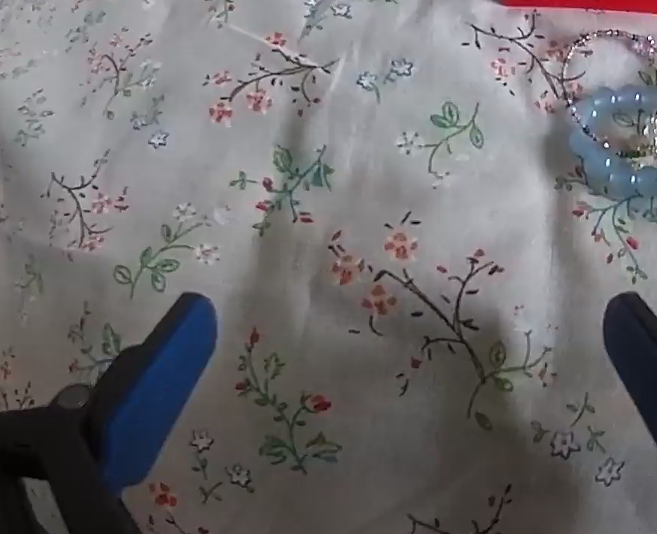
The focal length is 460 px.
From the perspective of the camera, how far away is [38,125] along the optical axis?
0.722 feet

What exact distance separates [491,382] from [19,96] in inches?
12.20

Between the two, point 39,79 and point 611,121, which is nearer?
point 611,121

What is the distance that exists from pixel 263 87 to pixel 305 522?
0.171 metres

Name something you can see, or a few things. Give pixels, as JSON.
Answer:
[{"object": "light blue bead bracelet", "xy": [653, 146]}]

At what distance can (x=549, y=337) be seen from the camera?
0.432 feet

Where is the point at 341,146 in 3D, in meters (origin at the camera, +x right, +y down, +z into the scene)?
(0.005, -0.046, 0.172)

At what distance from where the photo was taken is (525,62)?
16.3 cm

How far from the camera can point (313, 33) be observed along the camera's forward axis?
0.619 ft

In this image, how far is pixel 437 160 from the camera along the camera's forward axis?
162mm

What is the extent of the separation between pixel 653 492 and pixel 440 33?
0.197m

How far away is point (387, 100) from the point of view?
172 millimetres

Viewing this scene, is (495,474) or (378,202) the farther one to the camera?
(378,202)

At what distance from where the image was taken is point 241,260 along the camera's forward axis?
0.169m

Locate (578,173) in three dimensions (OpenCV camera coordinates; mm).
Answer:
(92, -32, 149)

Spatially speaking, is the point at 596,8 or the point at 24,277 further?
the point at 24,277

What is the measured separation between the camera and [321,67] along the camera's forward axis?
0.597 feet

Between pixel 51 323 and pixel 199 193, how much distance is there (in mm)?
95
